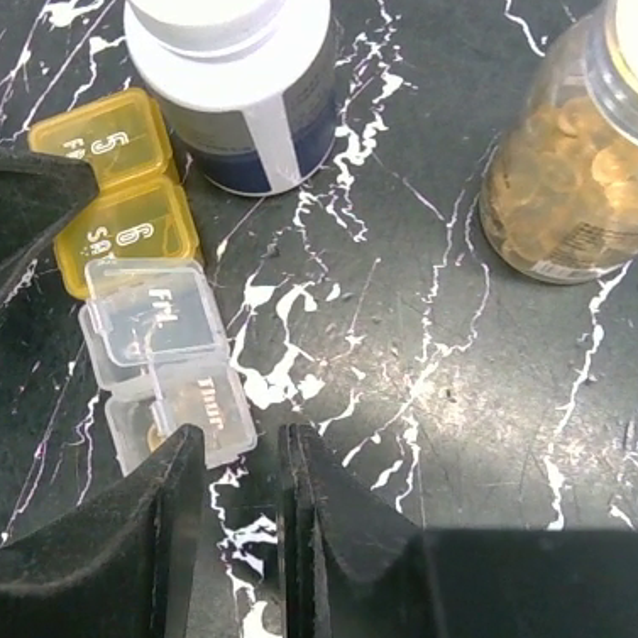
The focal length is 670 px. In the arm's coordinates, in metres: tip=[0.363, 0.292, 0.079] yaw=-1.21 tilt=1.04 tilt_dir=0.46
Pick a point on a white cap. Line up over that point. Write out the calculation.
White cap: at (209, 0)
Going straight down, the gripper lands at: (277, 443)
Error right in the picture: about -0.001 m
Error up in the picture: about 0.086 m
Picture right, in the arm's axes = (cos(yaw), sin(yaw)) = (cos(-1.21), sin(-1.21)) = (0.353, -0.936)
Picture up, in the arm's axes = (-sin(yaw), cos(yaw)) = (0.936, 0.353)
Move = error right * picture right + error up * picture up = -0.001 * (0.353, -0.936) + 0.086 * (0.936, 0.353) = (0.080, 0.031) m
New position = tip + move = (0.363, 0.292) + (0.080, 0.031) = (0.443, 0.323) m
Distance to move = sqrt(0.080^2 + 0.031^2) = 0.086 m
Lined up before the move (within 0.02 m)? 0.086 >= 0.02, so no
